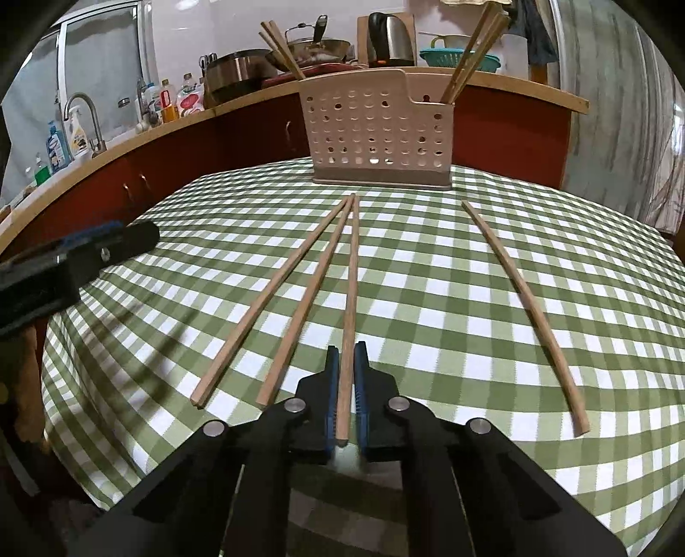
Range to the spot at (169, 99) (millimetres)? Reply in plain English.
From the viewpoint of this photo, the spot at (169, 99) is 777 mm away.

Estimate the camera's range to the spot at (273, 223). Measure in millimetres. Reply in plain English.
From the lens, the spot at (273, 223) is about 260 mm away.

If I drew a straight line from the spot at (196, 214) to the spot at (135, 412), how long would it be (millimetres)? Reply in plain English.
From the spot at (196, 214) to the spot at (135, 412) it is 295 mm.

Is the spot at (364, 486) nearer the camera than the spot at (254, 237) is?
Yes.

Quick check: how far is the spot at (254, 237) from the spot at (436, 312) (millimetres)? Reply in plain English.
The distance separating the spot at (254, 237) and the spot at (436, 312) is roughly 183 mm.

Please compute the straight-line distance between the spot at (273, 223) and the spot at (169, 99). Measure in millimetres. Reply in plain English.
The estimated distance from the spot at (169, 99) to the spot at (273, 223) is 1224 mm.

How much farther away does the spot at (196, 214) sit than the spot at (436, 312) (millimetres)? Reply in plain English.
The depth gap between the spot at (436, 312) and the farther spot at (196, 214) is 177 mm.

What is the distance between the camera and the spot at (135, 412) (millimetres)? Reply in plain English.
Relative to the camera, the spot at (135, 412) sits at a depth of 109 mm.

